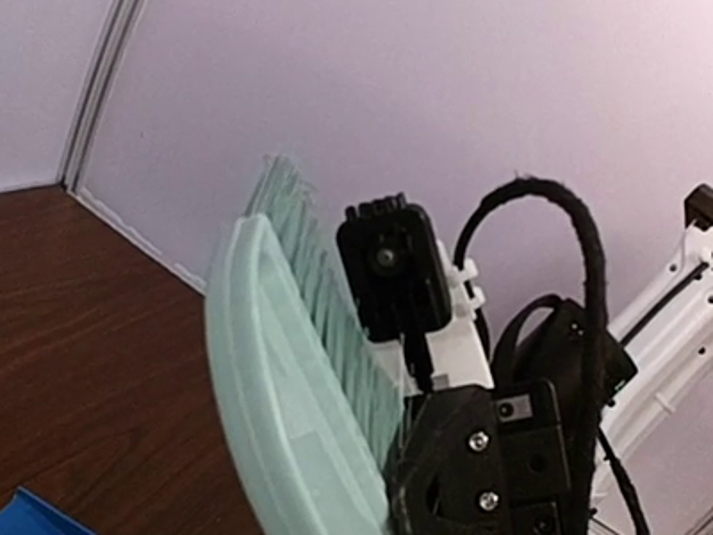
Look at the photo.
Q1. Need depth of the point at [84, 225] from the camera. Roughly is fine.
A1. About 75 cm from the camera.

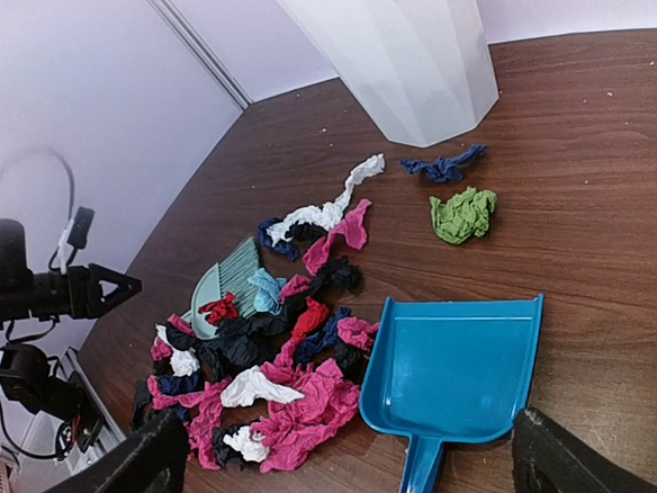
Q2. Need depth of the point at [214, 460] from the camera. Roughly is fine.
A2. About 30 cm from the camera.

